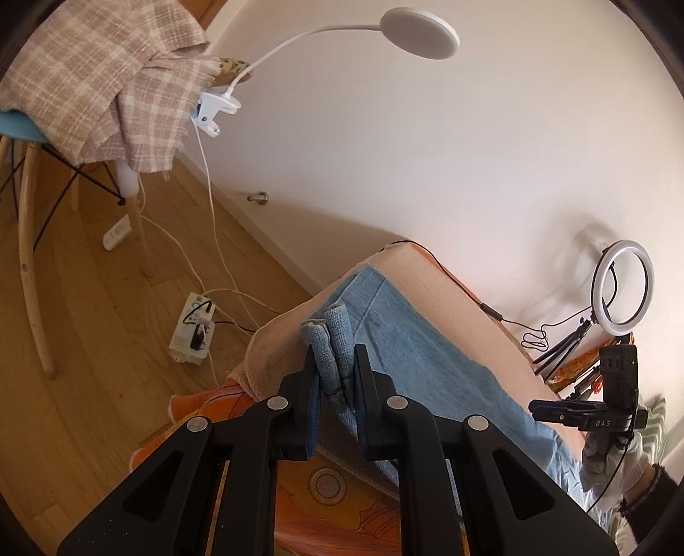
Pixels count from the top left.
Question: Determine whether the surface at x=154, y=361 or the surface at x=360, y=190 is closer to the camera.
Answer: I'd say the surface at x=154, y=361.

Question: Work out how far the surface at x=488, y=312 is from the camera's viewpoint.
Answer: Close to 0.603 meters.

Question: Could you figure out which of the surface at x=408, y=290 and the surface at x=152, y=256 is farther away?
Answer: the surface at x=152, y=256

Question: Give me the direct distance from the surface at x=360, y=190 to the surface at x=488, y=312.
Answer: Close to 0.494 meters.

